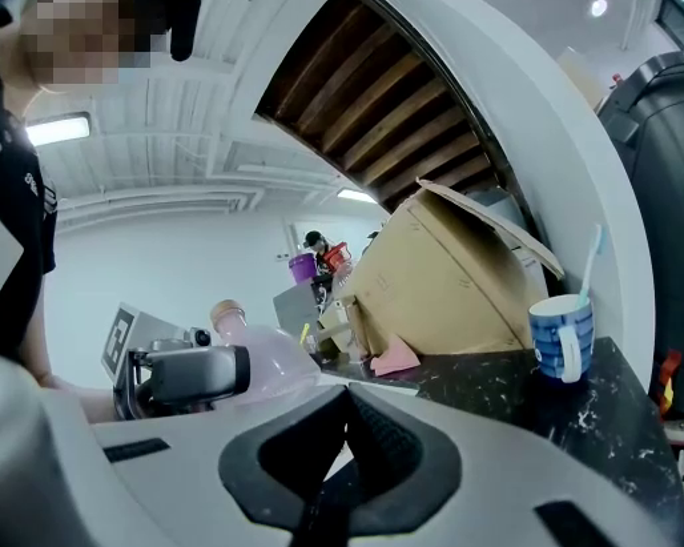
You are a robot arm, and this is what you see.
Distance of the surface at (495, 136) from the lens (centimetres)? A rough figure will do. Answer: The depth is 155 cm.
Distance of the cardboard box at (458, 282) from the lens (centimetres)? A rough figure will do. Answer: The depth is 30 cm.
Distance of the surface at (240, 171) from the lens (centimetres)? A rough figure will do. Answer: The depth is 201 cm.
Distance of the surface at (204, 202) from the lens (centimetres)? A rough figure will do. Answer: The depth is 225 cm.
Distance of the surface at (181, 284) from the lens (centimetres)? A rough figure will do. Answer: The depth is 200 cm.
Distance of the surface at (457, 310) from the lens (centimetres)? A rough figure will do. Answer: The depth is 32 cm.
